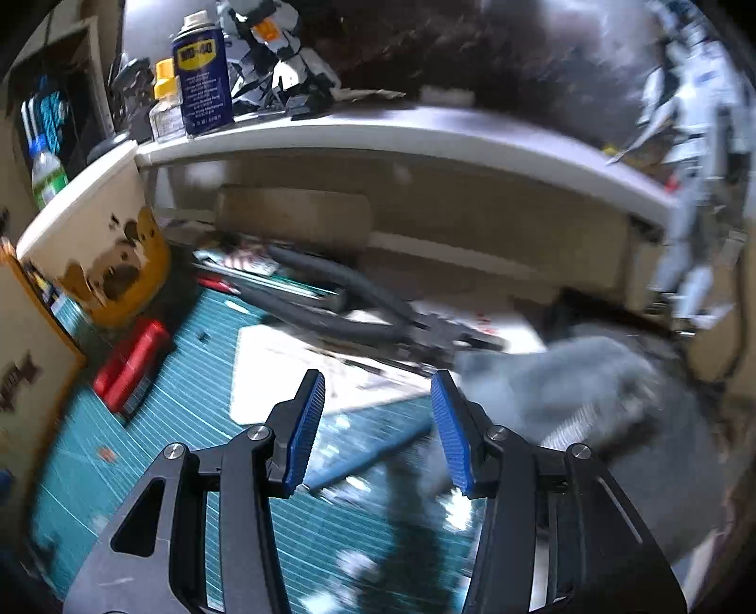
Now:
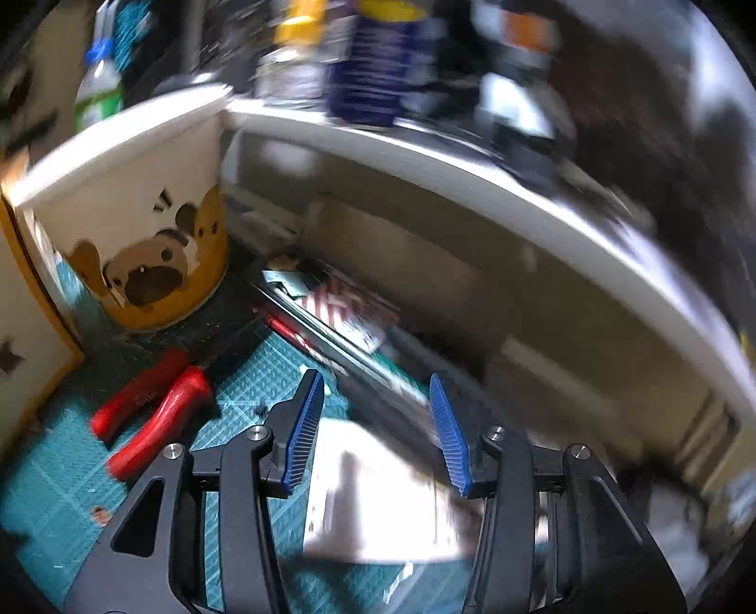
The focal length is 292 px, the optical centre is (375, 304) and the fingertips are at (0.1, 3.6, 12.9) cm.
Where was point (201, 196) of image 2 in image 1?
[137, 213]
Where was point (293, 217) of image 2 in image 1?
[210, 212]
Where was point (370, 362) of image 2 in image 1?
[271, 283]
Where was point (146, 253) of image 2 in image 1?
[111, 257]
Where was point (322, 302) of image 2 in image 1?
[235, 257]
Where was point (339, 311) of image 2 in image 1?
[247, 259]
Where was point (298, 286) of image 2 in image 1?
[220, 254]
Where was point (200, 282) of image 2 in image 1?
[151, 273]
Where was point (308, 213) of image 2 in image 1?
[217, 205]
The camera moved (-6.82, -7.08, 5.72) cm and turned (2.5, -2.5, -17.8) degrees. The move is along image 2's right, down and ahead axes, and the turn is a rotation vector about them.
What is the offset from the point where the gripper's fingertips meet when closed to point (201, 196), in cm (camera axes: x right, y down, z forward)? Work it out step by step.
In image 1: (137, 213)
Lens distortion: too large to triangulate
Depth: about 16.5 cm
Right of the camera: about -11.9 cm
Down from the camera: about -7.4 cm
Offset = (right, down, depth) - fingertips = (-11.9, -7.4, 16.5) - (0.1, 3.6, 12.9) = (-12.0, -11.0, 3.6) cm
Between the fingers? no
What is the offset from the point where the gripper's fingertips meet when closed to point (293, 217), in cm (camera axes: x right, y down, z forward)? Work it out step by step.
In image 1: (210, 212)
Lens distortion: too large to triangulate
Depth: about 25.8 cm
Right of the camera: about -7.7 cm
Down from the camera: about -8.1 cm
Offset = (right, down, depth) - fingertips = (-7.7, -8.1, 25.8) - (0.1, 3.6, 12.9) = (-7.8, -11.7, 12.9) cm
Between the fingers? no
